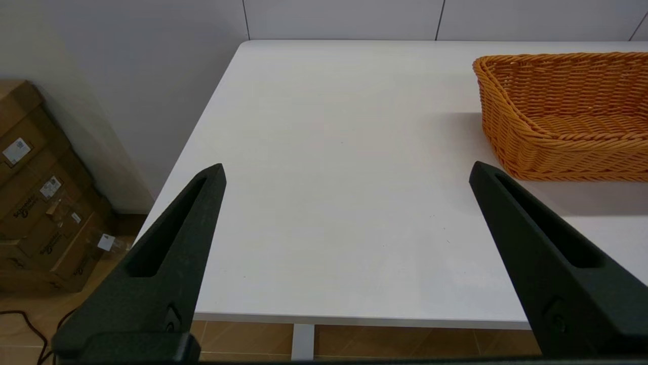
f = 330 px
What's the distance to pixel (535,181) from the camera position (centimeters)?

39.0 cm

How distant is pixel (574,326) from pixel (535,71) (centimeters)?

46.8 cm

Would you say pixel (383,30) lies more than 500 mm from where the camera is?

Yes

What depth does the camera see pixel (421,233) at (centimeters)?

34.2 cm

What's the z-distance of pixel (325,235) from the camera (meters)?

0.339 m

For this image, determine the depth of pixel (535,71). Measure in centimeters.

43.6 cm

